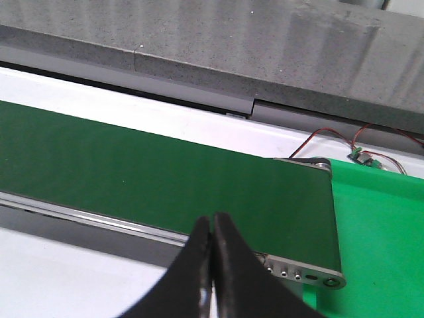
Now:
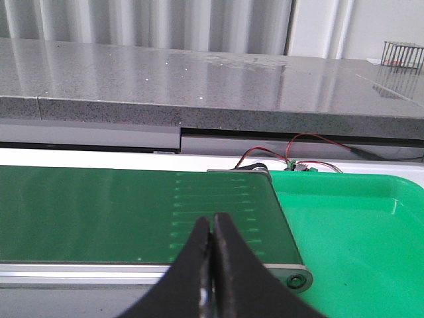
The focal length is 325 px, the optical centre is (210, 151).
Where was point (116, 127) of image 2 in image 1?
[197, 87]
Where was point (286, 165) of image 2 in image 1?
[350, 151]
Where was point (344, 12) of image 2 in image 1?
out of view
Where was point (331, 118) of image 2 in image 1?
[411, 114]
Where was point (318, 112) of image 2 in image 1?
[397, 107]
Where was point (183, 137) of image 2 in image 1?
[256, 105]
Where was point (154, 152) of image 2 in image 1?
[227, 114]
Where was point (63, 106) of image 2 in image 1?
[155, 63]
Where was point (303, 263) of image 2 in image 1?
[341, 269]
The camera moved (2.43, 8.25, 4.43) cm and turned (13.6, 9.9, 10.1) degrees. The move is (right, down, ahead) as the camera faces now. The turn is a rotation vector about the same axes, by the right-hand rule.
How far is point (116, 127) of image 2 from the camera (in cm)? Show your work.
Match in image 1: (197, 87)
Lens distortion: small
Without the rotation = (197, 87) rotated by (-13.6, -9.9, -10.1) degrees = (136, 172)
Disparity in y = 172 - 127 = 45 px
Pixels from centre = 172 - 151 = 21 px
Depth = (focal length × move down - pixels from centre × move ahead) / disparity = (325 × 8.25 - 21 × 4.43) / 45 = (2681.25 - 93.03) / 45 = 2588.22 / 45 = 57.5 cm
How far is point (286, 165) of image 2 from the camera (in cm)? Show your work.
Match in image 1: (350, 151)
Lens distortion: small
Without the rotation = (350, 151) rotated by (-13.6, -9.9, -10.1) degrees = (294, 208)
Disparity in y = 208 - 165 = 43 px
Pixels from centre = 208 - 151 = 57 px
Depth = (focal length × move down - pixels from centre × move ahead) / disparity = (325 × 8.25 - 57 × 4.43) / 43 = (2681.25 - 252.51) / 43 = 2428.74 / 43 = 56.5 cm
